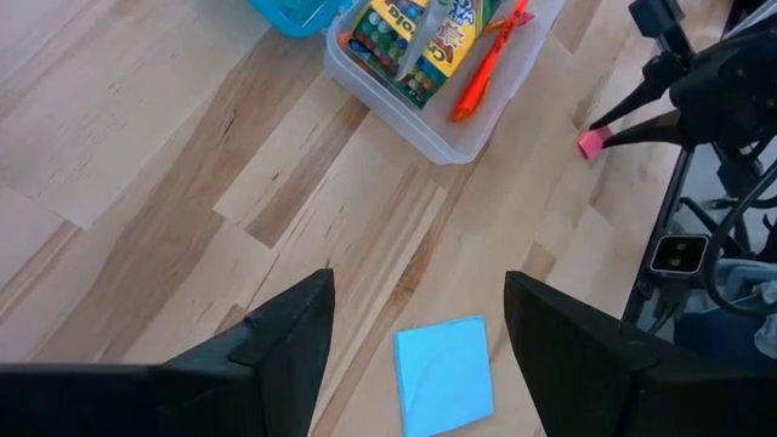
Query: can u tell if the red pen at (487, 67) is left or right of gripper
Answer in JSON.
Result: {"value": "right"}
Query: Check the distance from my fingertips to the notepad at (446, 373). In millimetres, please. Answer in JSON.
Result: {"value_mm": 209}
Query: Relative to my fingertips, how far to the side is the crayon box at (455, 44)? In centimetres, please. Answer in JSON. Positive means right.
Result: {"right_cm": 3.5}
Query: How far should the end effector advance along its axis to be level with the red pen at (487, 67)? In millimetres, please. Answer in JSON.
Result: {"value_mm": 248}
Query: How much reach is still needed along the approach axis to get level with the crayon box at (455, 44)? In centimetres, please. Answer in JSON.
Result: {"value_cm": 20.8}
